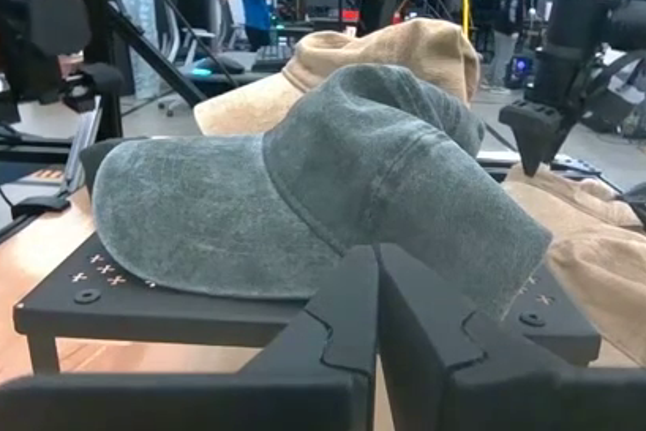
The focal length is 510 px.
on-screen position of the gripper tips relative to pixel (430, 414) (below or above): above
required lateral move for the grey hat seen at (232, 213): left
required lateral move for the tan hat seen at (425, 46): right
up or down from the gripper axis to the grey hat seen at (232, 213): down
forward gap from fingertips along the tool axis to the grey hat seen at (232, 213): 9.8 cm
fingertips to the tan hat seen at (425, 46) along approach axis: 22.0 cm
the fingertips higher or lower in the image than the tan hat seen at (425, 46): lower
